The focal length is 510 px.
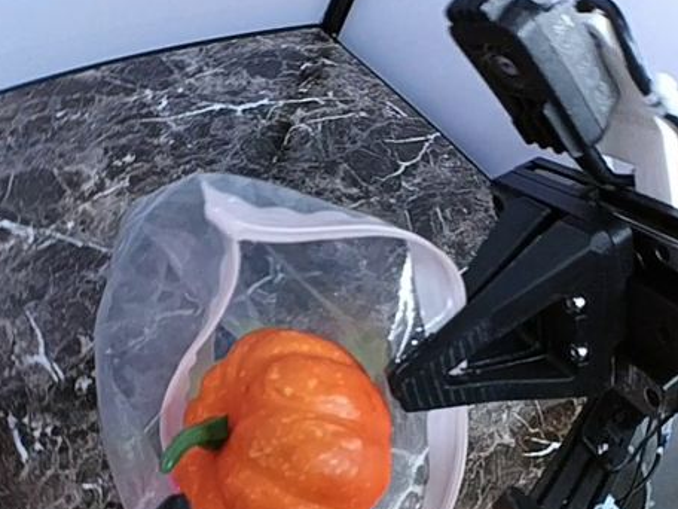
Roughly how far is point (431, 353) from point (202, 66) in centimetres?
61.8

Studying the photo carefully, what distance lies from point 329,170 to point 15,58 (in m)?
0.423

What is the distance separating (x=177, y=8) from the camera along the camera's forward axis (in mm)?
639

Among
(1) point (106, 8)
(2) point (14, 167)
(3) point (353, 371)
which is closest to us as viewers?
(3) point (353, 371)

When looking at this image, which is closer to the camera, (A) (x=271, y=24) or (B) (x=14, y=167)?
(B) (x=14, y=167)

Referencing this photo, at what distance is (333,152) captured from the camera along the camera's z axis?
0.641 meters

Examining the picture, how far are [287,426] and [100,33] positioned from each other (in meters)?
0.630

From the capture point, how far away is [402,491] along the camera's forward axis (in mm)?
178

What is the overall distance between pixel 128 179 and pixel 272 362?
41.4 cm

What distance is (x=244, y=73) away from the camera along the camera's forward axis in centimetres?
67.5

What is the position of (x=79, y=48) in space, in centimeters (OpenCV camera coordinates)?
(-33.8, -26.8, 56.9)

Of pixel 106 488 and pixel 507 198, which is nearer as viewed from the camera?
pixel 507 198

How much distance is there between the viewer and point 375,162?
0.660 metres

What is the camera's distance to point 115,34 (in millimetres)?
597

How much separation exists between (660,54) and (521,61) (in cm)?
61.1

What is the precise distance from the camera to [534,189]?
17.7 centimetres

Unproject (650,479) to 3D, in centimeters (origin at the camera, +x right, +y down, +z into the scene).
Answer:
(38.3, 27.8, 50.6)

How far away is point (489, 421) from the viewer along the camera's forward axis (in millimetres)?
482

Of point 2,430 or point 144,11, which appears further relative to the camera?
point 144,11

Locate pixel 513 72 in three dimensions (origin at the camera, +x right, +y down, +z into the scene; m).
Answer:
(0.048, -0.050, 0.130)

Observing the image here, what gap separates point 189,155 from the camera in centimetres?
54.7

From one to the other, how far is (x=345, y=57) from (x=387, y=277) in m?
0.726

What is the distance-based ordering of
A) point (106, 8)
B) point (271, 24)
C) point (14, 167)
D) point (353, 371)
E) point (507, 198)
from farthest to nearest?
point (271, 24)
point (106, 8)
point (14, 167)
point (507, 198)
point (353, 371)
